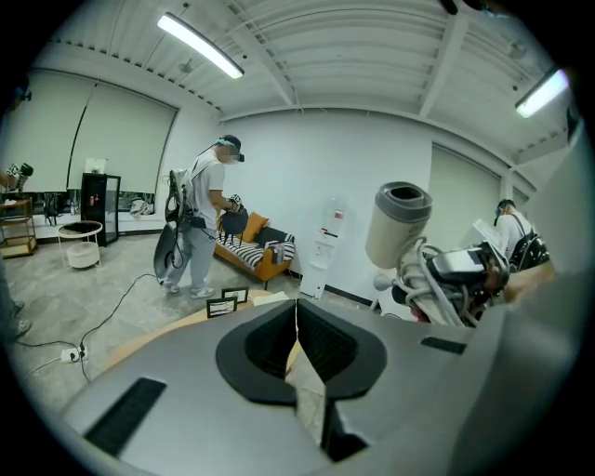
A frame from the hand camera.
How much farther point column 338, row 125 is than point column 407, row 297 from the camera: 1.54 metres.
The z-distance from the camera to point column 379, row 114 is 1.44 metres.
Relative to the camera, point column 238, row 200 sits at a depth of 1.20 metres.
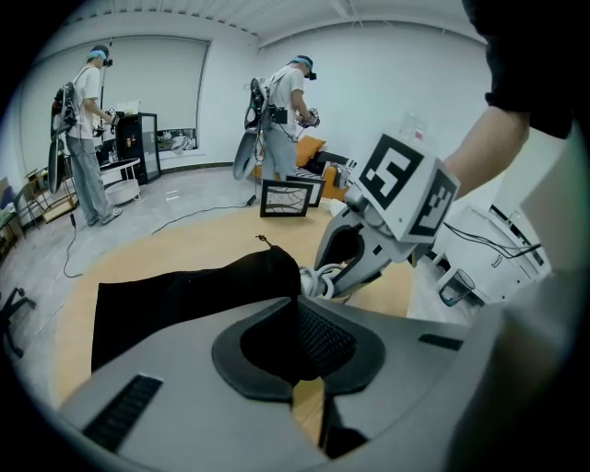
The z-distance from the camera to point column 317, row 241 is 0.36 metres.
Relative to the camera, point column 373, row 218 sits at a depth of 0.13 metres.
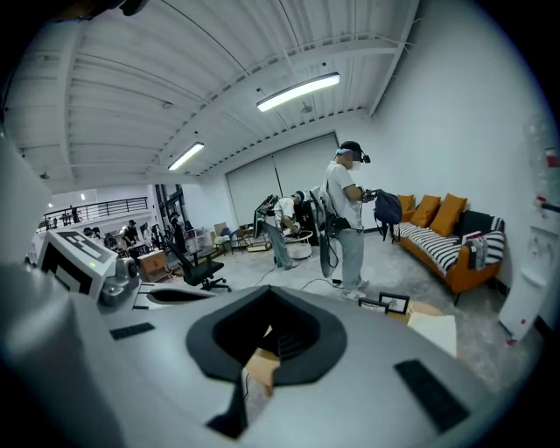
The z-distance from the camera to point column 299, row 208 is 2.89 metres.
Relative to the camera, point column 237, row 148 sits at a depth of 3.14 metres.
